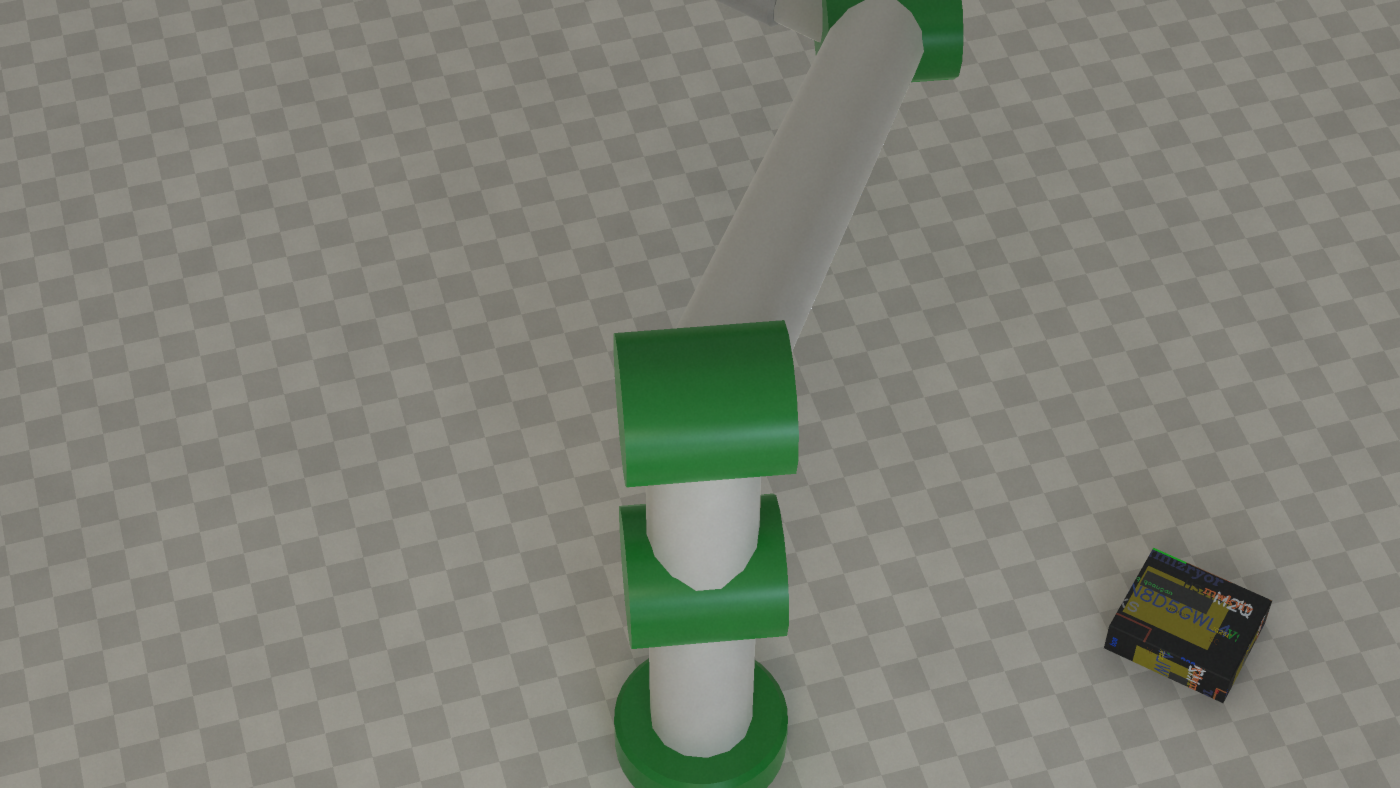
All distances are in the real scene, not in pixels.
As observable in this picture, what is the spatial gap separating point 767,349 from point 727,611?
0.619 feet

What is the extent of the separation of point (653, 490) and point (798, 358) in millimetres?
456

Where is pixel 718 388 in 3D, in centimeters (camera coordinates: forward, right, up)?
(132.4, 1.0, 0.3)

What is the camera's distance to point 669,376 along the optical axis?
4.343 feet

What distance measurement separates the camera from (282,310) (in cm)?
186.0

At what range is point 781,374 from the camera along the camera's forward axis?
132.7 centimetres

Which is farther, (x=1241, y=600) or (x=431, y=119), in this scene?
(x=431, y=119)

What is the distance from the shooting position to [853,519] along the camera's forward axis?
174.6 cm

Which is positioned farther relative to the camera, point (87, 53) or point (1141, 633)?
point (87, 53)

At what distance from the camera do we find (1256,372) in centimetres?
182.9

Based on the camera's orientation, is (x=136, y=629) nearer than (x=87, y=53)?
Yes

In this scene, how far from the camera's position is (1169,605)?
5.479 ft

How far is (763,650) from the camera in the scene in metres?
1.680

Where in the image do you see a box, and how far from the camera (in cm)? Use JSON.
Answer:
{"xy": [1187, 624], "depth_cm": 166.1}

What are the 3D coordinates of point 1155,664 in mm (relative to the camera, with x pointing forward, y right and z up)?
(1664, 297, -176)

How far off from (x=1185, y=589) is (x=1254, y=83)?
1.687 ft

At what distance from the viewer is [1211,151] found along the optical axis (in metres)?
1.965

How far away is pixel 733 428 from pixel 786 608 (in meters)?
0.168
